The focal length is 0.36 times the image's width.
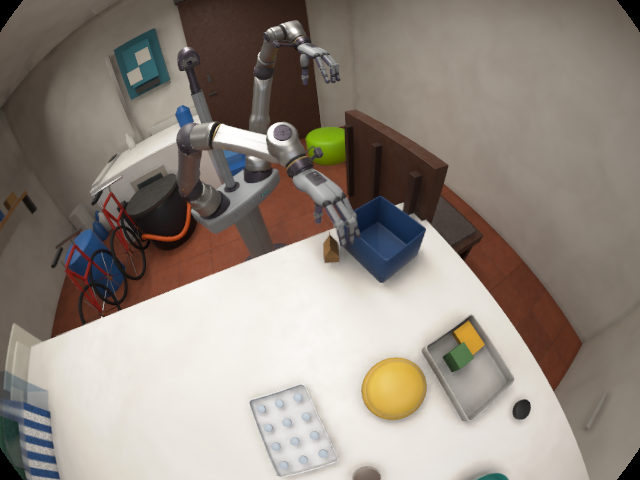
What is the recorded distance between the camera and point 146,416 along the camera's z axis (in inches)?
14.47

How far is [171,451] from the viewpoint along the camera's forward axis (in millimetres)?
313

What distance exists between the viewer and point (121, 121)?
6.404ft

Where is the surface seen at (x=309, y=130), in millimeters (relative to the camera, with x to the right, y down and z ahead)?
(-157, -1642, 3184)

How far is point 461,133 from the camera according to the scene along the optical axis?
1726mm

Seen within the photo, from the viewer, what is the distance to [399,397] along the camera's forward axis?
360 mm

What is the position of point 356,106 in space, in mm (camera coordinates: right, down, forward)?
(591, -2162, 3266)

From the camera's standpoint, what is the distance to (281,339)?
522 millimetres

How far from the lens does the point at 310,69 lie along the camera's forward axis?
8.212 feet

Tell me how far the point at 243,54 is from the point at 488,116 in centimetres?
272.9

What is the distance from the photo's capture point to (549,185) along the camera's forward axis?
105.8 centimetres

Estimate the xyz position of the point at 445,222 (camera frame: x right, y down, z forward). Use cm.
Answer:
(70.3, -9.8, 115.6)

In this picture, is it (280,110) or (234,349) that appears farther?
(280,110)

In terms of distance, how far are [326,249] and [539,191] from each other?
179.4 cm

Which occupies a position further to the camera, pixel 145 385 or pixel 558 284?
pixel 558 284

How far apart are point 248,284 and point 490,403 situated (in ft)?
2.31

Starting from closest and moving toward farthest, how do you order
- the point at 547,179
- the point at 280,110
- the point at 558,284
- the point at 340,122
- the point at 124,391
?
the point at 124,391 < the point at 547,179 < the point at 558,284 < the point at 280,110 < the point at 340,122

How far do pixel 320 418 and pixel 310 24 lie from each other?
143.87 inches

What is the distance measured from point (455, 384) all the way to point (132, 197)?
2718 millimetres

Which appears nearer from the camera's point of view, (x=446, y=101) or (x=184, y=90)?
(x=446, y=101)

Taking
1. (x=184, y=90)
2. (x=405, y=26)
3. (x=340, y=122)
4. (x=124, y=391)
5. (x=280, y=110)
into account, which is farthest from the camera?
(x=340, y=122)

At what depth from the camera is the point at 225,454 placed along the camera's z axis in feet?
1.08

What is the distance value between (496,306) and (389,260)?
36.1cm
